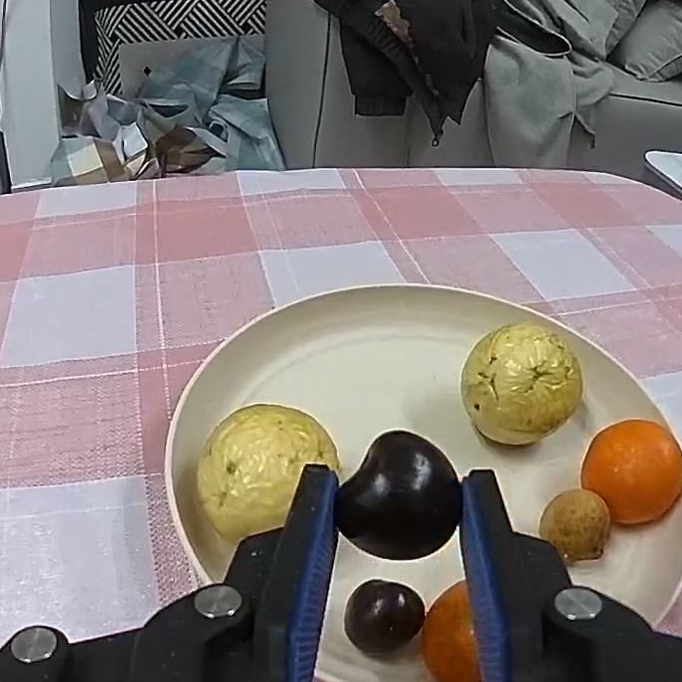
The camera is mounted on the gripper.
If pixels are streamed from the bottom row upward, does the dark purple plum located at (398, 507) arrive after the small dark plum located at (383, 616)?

yes

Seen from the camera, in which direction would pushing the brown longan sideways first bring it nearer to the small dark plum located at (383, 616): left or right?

left

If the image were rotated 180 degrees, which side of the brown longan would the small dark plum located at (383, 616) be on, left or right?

right

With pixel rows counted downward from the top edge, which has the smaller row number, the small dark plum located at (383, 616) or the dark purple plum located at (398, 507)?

the dark purple plum

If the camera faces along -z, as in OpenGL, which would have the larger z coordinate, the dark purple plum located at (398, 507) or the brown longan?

the dark purple plum

